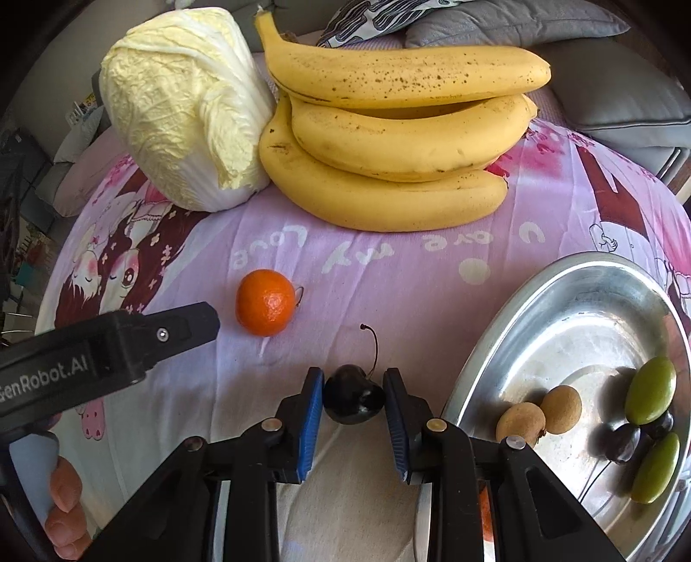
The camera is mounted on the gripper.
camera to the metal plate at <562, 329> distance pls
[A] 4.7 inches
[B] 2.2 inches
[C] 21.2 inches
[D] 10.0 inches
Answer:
A
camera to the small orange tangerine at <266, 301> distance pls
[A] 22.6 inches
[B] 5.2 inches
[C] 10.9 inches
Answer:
B
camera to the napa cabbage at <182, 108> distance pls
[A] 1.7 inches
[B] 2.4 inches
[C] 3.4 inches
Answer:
C
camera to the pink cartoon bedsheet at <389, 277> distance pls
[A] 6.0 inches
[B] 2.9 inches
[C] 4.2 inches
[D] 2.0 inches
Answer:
A
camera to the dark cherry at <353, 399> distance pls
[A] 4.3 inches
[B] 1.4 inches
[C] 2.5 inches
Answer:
A
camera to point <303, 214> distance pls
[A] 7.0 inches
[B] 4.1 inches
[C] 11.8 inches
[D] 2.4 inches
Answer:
A
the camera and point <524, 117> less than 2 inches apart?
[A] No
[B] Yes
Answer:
A
